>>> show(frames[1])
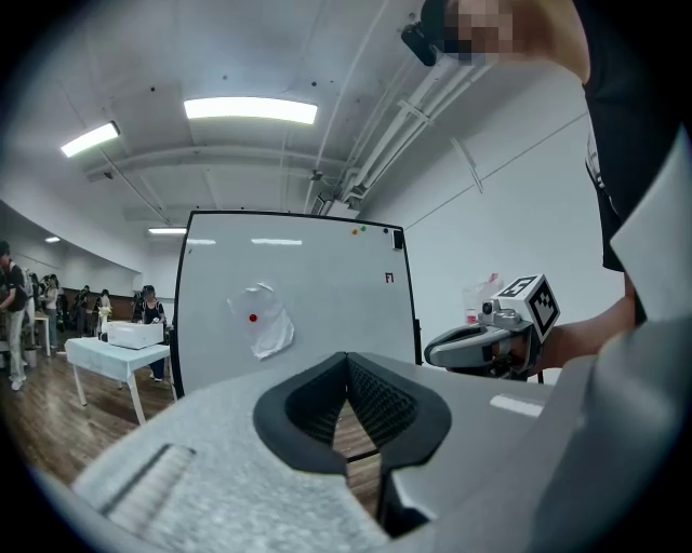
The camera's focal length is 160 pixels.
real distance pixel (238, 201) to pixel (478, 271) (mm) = 4125
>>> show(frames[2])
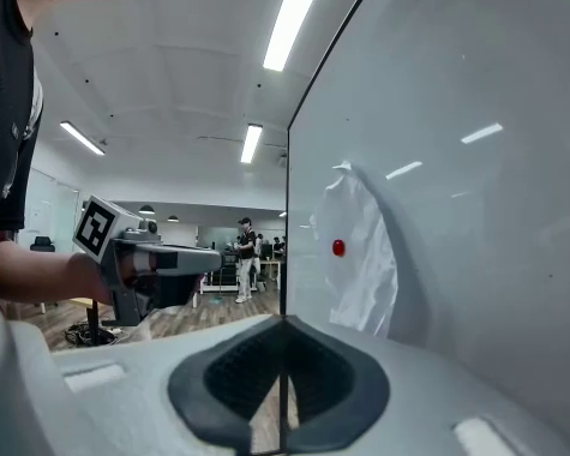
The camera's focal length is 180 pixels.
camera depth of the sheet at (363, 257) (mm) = 237
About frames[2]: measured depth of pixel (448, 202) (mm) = 135
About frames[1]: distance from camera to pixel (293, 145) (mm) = 2039
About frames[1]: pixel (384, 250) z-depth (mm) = 920
